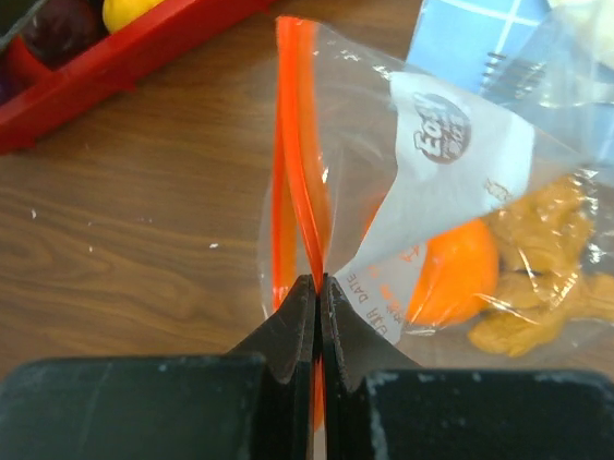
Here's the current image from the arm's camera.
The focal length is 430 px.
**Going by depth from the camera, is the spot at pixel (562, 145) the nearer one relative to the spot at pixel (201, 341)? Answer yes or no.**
Yes

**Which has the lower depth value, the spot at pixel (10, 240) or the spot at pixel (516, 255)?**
The spot at pixel (516, 255)

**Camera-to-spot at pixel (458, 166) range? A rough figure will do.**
207 mm

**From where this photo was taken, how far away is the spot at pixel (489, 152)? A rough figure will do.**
213 mm

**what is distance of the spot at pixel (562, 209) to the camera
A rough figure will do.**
252 mm

